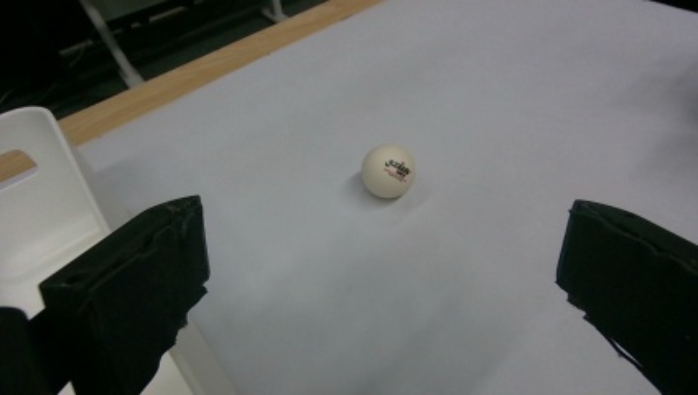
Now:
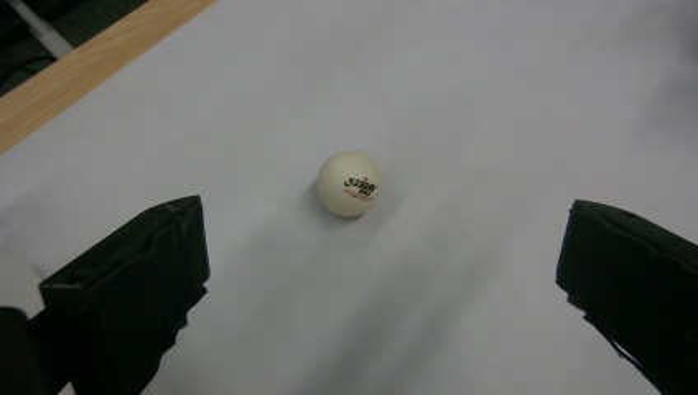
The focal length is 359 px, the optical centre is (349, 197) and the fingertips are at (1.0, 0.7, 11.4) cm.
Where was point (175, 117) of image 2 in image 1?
[246, 119]
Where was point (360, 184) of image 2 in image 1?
[398, 166]
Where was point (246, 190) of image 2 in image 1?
[298, 175]
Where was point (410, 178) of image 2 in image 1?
[439, 178]
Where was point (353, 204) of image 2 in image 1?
[390, 184]
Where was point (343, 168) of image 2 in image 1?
[384, 154]
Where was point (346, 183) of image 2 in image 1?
[386, 163]
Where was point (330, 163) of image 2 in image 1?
[373, 152]
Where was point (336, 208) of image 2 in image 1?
[376, 188]
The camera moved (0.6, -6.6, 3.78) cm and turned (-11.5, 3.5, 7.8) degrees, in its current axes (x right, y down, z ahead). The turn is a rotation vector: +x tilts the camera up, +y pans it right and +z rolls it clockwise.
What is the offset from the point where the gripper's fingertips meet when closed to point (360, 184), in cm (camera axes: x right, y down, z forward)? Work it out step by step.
Same point in image 1: (398, 166)
Lens distortion: small
Without the rotation = (398, 166) rotated by (11.5, -3.5, -7.8) degrees = (367, 87)
Parallax in y = 87 - 184 = -97 px
Pixels from centre = 87 - 197 = -110 px
Depth = (focal length * move down - pixels from centre * move ahead) / parallax = (359 * (-6.6) - (-110) * 3.78) / (-97) = (-2369.4 - (-415.8)) / (-97) = -1953.6 / (-97) = 20.1 cm
Right of the camera = (x - centre x) * depth / focal length = (360 - 349) * 20.1 / 359 = 0.6 cm
Down from the camera = (y - centre y) * depth / focal length = (184 - 197) * 20.1 / 359 = -0.7 cm
Offset = (right, down, depth) - fingertips = (0.6, -0.7, 20.1) - (1.0, 0.7, 11.4) = (-0.4, -1.4, 8.7) cm
If I closed now, would that point be between the fingertips? no
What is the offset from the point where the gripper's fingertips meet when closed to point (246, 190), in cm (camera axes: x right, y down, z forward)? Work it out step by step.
Same point in image 1: (298, 175)
Lens distortion: small
Without the rotation = (298, 175) rotated by (11.5, -3.5, -7.8) degrees = (266, 109)
Parallax in y = 109 - 190 = -81 px
Pixels from centre = 109 - 197 = -88 px
Depth = (focal length * move down - pixels from centre * move ahead) / parallax = (359 * (-6.6) - (-88) * 3.78) / (-81) = (-2369.4 - (-332.64)) / (-81) = -2036.76 / (-81) = 25.1 cm
Right of the camera = (x - centre x) * depth / focal length = (246 - 349) * 25.1 / 359 = -7.2 cm
Down from the camera = (y - centre y) * depth / focal length = (190 - 197) * 25.1 / 359 = -0.5 cm
Offset = (right, down, depth) - fingertips = (-7.2, -0.5, 25.1) - (1.0, 0.7, 11.4) = (-8.2, -1.2, 13.7) cm
If I closed now, would that point be between the fingertips? no
